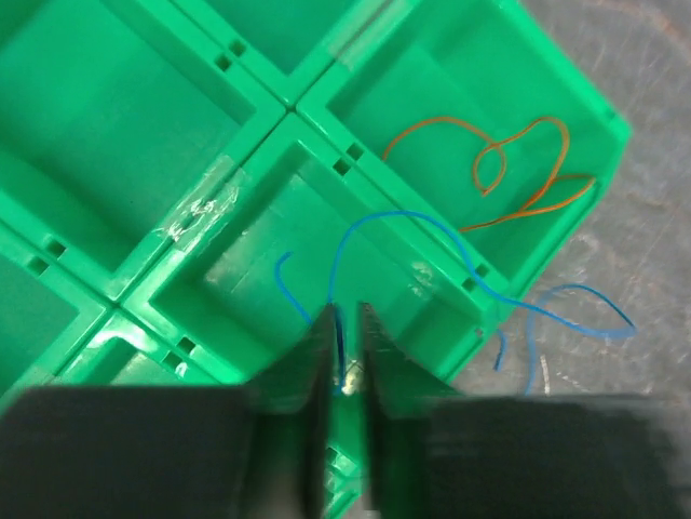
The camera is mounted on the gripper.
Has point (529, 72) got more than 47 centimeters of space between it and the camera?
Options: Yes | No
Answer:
No
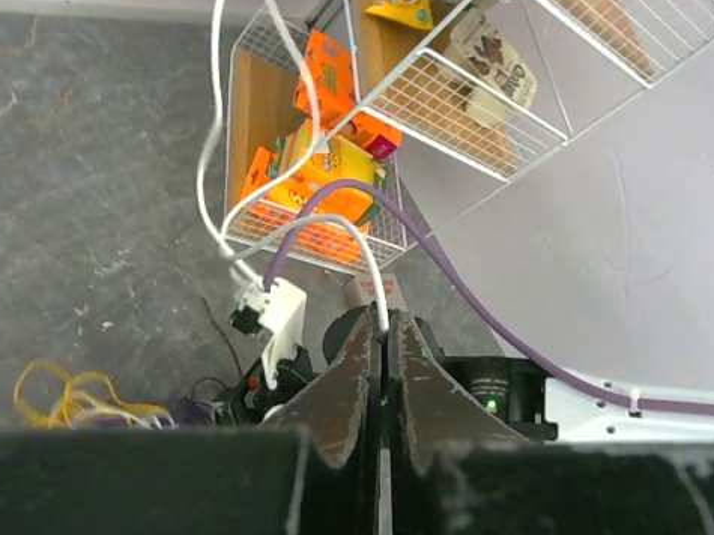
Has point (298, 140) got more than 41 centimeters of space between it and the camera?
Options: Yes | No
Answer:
Yes
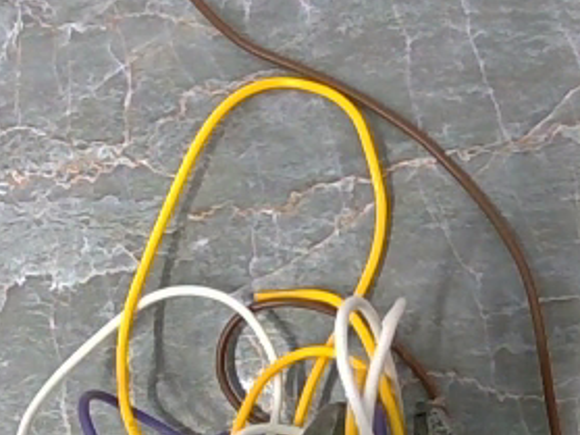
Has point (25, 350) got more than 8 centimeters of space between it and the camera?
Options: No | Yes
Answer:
Yes
